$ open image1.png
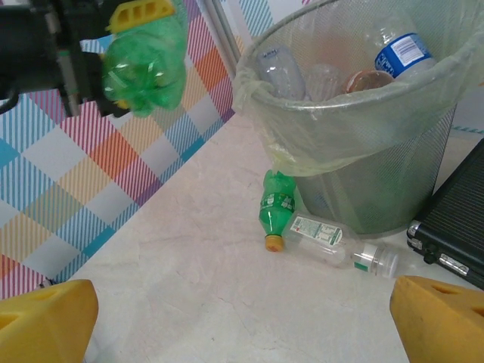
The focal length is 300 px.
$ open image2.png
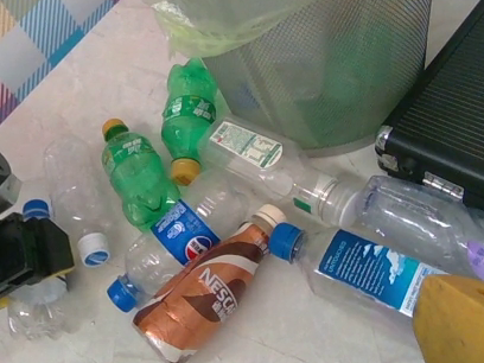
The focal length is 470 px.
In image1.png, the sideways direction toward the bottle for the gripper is right.
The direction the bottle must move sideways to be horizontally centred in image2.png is right.
